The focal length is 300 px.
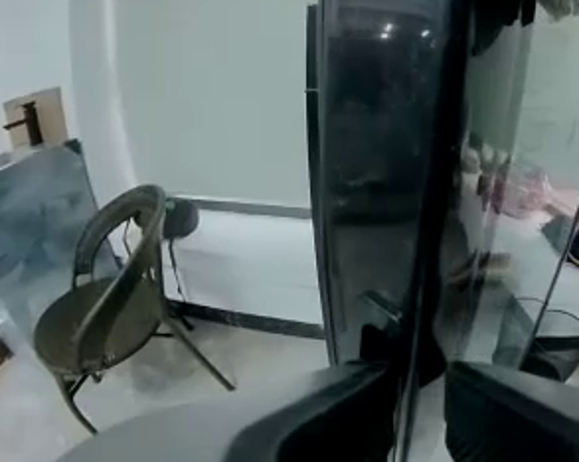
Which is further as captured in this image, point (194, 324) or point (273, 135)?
point (194, 324)

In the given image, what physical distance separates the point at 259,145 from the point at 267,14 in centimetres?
42.8

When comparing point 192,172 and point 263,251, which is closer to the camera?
point 263,251

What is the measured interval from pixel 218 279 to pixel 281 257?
28.0 centimetres

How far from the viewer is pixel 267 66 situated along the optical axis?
36.63 inches

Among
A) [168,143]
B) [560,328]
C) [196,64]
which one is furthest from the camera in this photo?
[168,143]

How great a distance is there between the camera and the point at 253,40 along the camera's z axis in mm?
907

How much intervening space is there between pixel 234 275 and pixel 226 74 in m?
0.686

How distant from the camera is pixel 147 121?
1.220 m

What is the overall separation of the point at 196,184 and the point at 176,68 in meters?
0.444

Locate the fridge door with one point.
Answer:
[402, 79]

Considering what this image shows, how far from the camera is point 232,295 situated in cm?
118.1

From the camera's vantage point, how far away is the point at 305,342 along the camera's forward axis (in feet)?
3.771

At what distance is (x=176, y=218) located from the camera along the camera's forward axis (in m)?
1.208

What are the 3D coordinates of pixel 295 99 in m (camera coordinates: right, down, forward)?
(0.000, -0.421, 0.948)

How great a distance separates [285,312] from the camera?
1127 mm

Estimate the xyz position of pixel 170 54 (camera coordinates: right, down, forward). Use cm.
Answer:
(-46.7, -61.2, 104.4)

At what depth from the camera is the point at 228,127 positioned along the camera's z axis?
1093 mm
